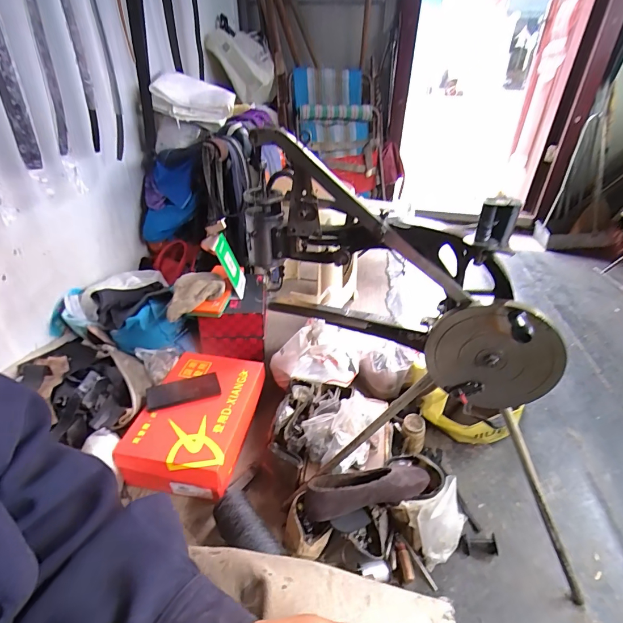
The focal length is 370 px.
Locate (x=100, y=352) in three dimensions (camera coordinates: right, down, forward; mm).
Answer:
(-506, 98, 884)

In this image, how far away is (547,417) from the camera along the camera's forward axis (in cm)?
91.2

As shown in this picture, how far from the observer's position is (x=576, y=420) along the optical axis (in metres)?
0.906

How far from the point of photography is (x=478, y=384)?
511mm

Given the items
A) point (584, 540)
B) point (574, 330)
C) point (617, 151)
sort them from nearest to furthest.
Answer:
point (584, 540)
point (574, 330)
point (617, 151)

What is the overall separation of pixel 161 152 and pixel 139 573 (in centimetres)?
126.1

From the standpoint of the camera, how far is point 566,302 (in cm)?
128.1

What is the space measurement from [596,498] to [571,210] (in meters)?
1.270

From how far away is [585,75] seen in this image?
1.262 metres

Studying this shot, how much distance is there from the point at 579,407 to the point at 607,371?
17.6cm

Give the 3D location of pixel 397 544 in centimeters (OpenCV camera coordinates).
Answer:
(15.7, 42.6, 67.4)

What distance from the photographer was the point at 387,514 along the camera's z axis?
27.81 inches

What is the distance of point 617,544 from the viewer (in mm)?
686

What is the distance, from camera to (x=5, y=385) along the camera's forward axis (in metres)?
0.281

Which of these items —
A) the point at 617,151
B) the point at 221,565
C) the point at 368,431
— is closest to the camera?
the point at 221,565

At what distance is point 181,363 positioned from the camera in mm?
890

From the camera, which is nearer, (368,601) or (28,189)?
(368,601)

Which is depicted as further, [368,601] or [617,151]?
[617,151]

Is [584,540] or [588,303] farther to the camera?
[588,303]

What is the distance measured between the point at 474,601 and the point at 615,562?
0.277 meters

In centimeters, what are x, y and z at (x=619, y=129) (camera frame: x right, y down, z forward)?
(115.2, -68.1, 137.9)

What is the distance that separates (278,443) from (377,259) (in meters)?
0.959

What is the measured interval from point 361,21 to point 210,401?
1.173m
